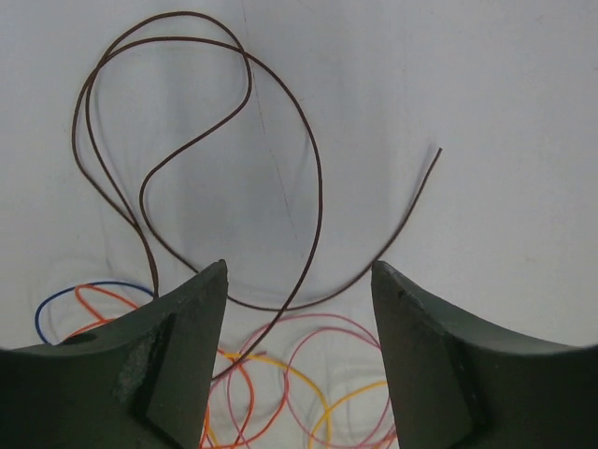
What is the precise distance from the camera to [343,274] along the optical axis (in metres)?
0.213

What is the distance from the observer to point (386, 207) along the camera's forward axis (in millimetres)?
208

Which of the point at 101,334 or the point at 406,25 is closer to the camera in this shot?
the point at 101,334

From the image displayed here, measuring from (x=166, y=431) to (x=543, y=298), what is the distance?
8.67 inches

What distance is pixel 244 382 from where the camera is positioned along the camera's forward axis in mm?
220

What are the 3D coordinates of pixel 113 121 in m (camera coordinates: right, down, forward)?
(-0.104, -0.059, 0.200)

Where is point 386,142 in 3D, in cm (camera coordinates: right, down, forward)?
(4.7, -4.7, 20.4)

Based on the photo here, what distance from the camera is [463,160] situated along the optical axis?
206 mm

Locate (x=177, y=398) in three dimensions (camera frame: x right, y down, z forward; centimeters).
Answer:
(-3.2, 4.3, 9.2)

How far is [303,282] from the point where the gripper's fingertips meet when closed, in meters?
0.065

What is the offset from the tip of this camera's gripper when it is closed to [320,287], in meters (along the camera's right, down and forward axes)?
(0.013, 0.017, 0.064)

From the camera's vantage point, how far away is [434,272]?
0.214 metres

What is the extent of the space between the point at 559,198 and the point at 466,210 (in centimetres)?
5.5

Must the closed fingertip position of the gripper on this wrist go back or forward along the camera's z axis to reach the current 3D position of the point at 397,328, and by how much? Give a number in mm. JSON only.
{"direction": "back", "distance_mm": 37}

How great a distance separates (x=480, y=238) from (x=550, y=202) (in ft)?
0.149

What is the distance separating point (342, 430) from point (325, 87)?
8.06 inches

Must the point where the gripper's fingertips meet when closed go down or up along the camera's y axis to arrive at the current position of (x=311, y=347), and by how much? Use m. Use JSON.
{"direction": "down", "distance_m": 0.054}

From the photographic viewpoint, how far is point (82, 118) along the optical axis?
19.9 centimetres

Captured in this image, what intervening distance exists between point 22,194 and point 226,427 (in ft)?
0.594

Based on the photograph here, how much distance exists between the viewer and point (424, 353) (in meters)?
0.087

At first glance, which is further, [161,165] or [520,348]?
[161,165]

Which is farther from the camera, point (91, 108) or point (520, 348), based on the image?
point (91, 108)

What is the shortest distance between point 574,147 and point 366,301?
0.484 feet

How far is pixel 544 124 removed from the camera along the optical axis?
0.669 feet

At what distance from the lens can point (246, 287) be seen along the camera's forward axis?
8.37 inches
